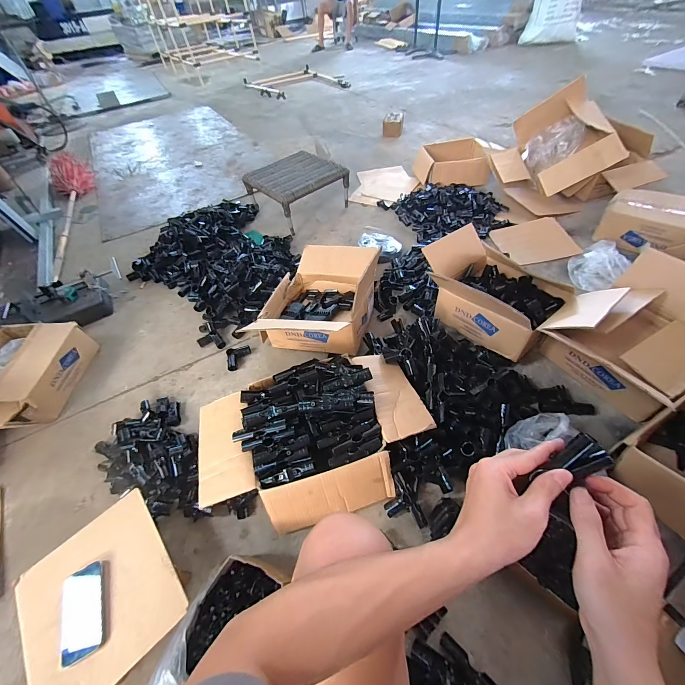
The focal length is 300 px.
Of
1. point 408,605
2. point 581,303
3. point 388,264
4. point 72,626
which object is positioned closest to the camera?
point 408,605

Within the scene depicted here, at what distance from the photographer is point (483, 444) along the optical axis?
74.1 cm

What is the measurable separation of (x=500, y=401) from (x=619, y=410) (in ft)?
1.19

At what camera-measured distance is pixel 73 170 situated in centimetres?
206.0

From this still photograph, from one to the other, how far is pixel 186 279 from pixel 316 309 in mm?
694

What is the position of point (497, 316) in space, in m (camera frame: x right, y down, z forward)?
(0.469, -0.078, 0.913)

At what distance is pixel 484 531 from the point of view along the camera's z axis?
0.28 metres

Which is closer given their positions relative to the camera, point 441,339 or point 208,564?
point 208,564

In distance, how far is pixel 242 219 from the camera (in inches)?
64.66

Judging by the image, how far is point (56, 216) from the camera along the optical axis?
72.02 inches

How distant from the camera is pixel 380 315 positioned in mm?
1186

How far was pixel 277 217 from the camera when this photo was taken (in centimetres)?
168.3

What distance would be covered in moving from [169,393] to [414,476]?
2.676 feet

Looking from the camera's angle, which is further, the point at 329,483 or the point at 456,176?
the point at 456,176

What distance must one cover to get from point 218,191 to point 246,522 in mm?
2013

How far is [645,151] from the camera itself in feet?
5.01

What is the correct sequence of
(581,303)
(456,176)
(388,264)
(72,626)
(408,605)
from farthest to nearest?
(456,176)
(388,264)
(581,303)
(72,626)
(408,605)

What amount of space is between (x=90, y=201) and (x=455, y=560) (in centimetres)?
281.2

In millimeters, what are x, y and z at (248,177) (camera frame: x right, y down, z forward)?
(-505, -887, 1620)

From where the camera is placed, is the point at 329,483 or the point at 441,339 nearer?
the point at 329,483

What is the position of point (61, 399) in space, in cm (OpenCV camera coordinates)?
(-92.3, 18.8, 99.2)

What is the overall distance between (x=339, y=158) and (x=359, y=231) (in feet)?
3.49

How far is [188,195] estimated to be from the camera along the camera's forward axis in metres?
2.01
